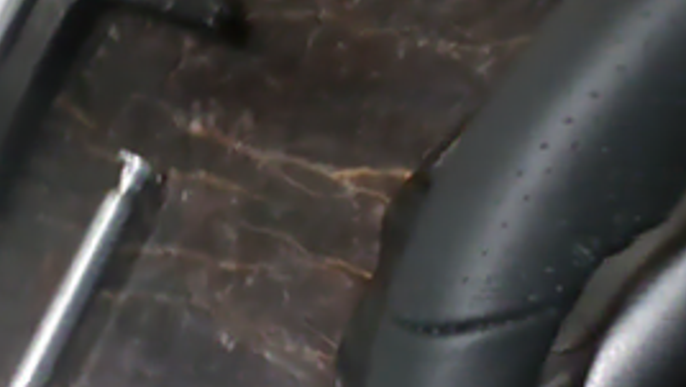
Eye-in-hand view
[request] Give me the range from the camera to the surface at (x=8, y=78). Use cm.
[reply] about 59.5 cm
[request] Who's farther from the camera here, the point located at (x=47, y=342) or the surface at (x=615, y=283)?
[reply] the point located at (x=47, y=342)
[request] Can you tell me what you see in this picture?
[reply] I see a dark brown, marble-like surface with orange and pale veins, with a shiny silver rod on the left and a thick, curved black object on the right.
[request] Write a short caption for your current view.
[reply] Silver rod and curved black object on dark veined surface
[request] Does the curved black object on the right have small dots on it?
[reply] Yes, small dark dots are scattered along it.
